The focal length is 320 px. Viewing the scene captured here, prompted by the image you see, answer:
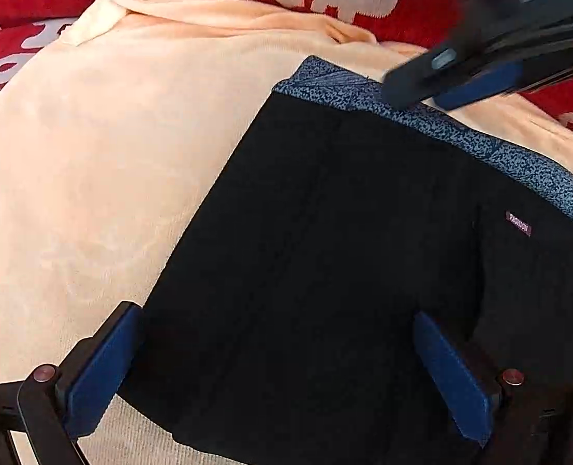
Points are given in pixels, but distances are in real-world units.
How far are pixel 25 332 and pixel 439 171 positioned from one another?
0.22 meters

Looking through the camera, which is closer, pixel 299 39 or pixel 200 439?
pixel 200 439

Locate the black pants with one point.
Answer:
(326, 276)

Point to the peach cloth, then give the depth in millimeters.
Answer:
(68, 199), 140 millimeters

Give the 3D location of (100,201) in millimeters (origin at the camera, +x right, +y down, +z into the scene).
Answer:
(-93, -14, 141)

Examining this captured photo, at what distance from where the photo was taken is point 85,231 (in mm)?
135

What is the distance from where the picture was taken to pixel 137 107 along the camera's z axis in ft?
0.55

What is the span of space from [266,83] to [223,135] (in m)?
0.05

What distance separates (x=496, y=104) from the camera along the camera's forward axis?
0.18m

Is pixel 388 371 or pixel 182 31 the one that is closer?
pixel 388 371

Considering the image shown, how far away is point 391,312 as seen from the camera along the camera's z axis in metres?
0.12

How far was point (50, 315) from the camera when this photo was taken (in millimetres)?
116

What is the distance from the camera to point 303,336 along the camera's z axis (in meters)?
0.12

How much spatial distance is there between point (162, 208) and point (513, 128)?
0.23 metres

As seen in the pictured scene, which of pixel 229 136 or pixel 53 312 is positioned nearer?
pixel 53 312

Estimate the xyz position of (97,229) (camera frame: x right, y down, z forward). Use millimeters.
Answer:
(-91, 0, 135)

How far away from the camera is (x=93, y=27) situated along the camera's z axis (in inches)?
7.56

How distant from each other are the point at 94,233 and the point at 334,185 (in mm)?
116

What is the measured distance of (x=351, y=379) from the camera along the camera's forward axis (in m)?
0.12
